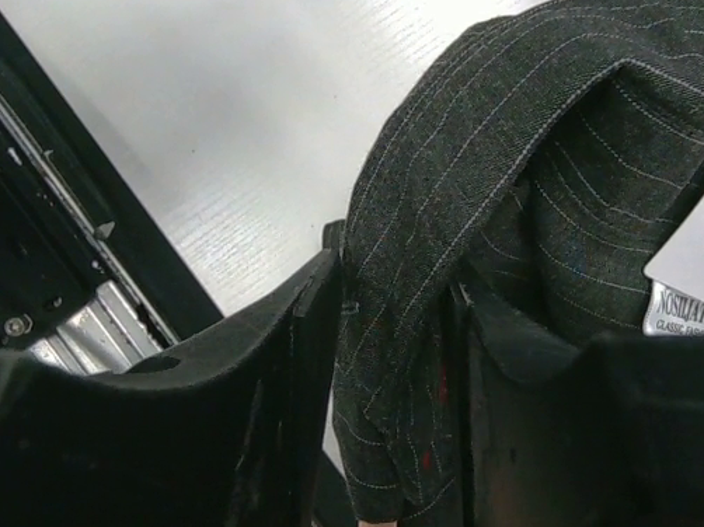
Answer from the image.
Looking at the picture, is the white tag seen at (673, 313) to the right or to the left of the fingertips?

Right

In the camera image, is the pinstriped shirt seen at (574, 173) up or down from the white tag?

Up

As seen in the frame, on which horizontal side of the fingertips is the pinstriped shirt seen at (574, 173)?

Right

